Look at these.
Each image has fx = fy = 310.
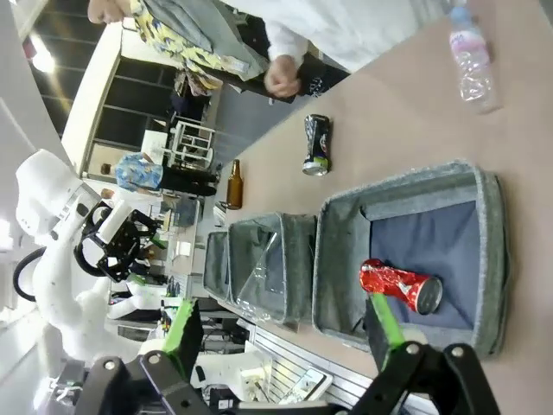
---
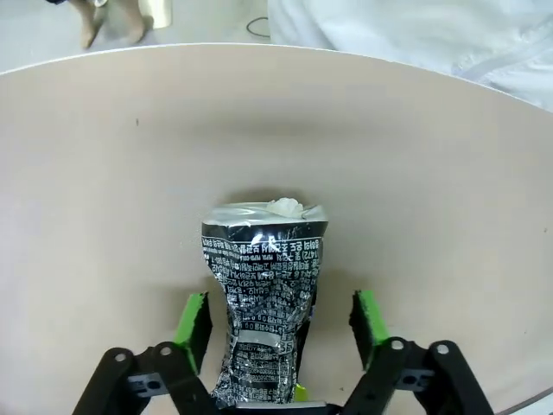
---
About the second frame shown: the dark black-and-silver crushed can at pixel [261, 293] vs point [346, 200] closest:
the dark black-and-silver crushed can at pixel [261, 293]
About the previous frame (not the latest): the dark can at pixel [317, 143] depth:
64.7 centimetres
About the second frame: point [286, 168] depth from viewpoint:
16.4 centimetres
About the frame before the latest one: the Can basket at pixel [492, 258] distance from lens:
25.9 centimetres
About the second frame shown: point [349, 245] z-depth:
16.9 centimetres
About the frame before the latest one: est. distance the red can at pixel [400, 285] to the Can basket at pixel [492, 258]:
14.5 centimetres
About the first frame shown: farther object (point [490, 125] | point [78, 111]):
point [78, 111]
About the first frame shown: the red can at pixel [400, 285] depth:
38.5 centimetres
